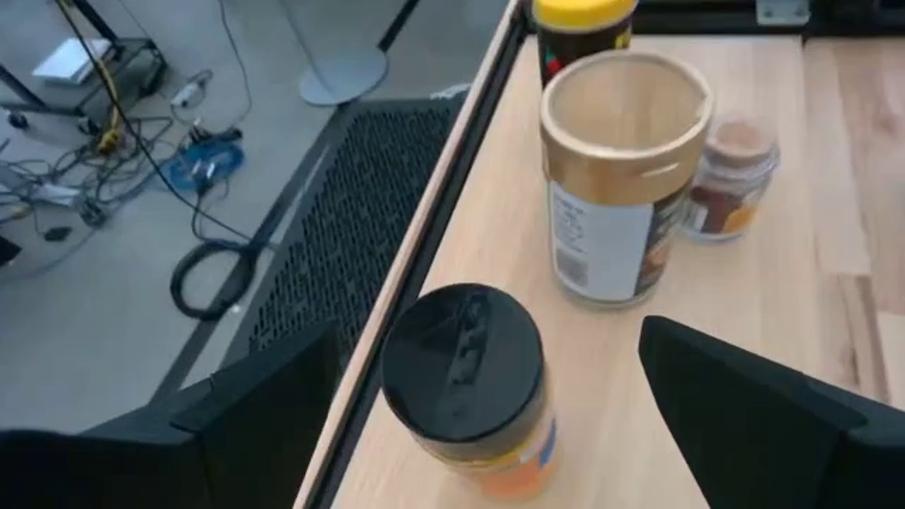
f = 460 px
- fingertip-to-jar near (x=467, y=385) lateral offset: left: 0.7cm
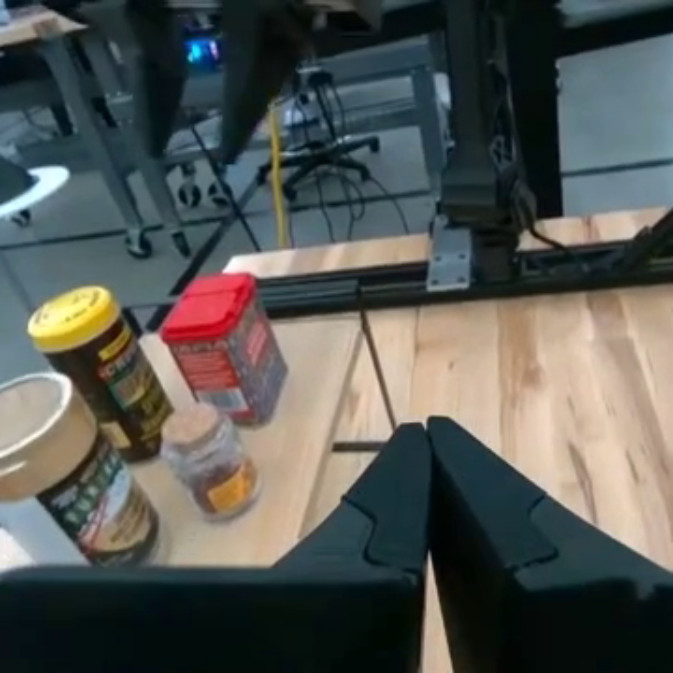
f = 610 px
- fingertip-to-spices near (x=129, y=404) lateral offset: left: 16.0cm
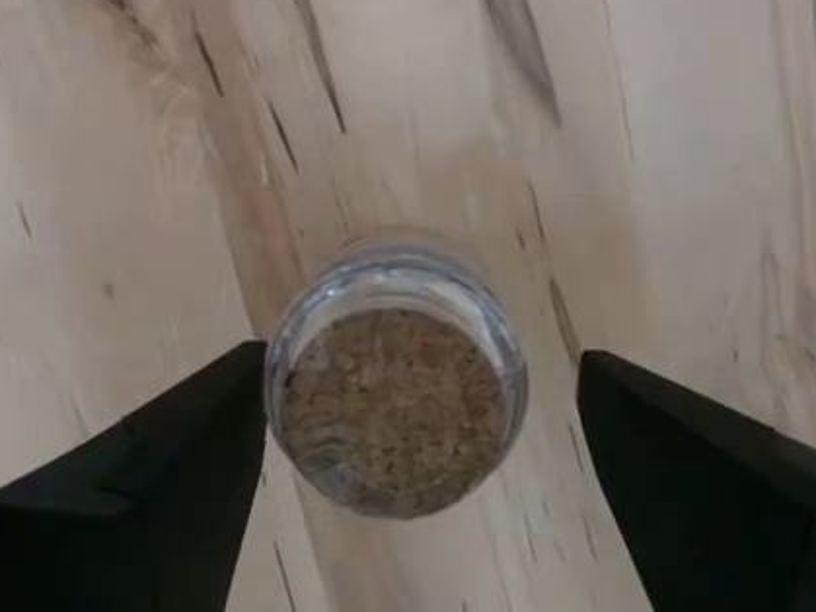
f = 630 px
- fingertip-to-saffron jar near (x=396, y=375) lateral offset: left: 0.7cm
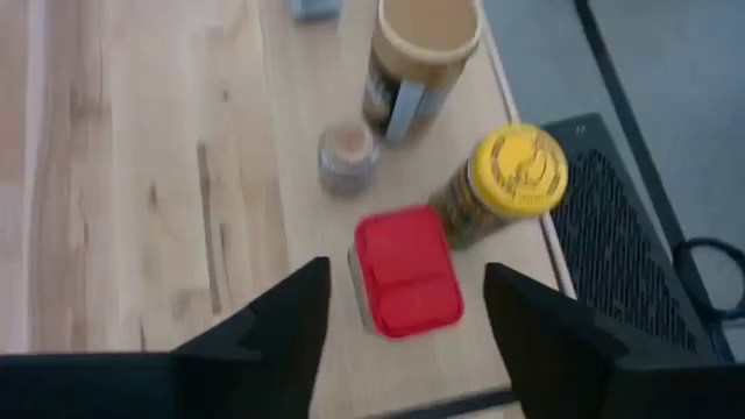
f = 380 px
- fingertip-to-yellow-lidded jar near (x=511, y=175) lateral offset: right: 5.7cm
